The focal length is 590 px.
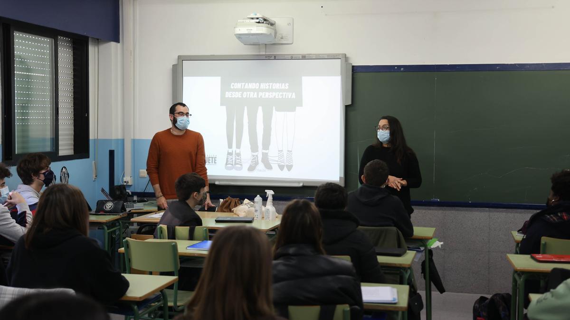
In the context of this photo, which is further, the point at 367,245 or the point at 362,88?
the point at 362,88

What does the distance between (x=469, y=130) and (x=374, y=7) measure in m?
1.59

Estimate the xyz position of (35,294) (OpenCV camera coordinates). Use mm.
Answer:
(-335, 180, 787)

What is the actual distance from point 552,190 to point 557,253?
18.3 inches

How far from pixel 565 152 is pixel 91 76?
5007mm

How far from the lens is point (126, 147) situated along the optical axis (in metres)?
6.64

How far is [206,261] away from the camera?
1580 millimetres

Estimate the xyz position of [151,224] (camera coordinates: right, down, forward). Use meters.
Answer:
(-1.18, 0.57, 5.20)

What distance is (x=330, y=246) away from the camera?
120 inches

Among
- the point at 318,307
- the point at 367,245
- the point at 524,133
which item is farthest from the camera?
the point at 524,133

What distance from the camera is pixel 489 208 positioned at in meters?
5.85

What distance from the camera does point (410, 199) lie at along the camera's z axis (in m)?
5.30

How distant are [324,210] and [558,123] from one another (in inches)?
143

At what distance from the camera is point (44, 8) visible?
17.8ft

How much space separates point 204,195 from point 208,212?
0.31m

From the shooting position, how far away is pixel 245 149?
6.38m

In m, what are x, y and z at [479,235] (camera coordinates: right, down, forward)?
(1.95, 0.76, 5.88)

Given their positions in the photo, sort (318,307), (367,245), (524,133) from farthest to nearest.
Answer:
1. (524,133)
2. (367,245)
3. (318,307)

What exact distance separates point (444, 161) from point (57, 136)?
13.1 feet

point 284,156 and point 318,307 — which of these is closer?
point 318,307

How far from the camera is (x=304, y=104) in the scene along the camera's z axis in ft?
20.3

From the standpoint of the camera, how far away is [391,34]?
6.01 metres

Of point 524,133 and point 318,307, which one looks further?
point 524,133
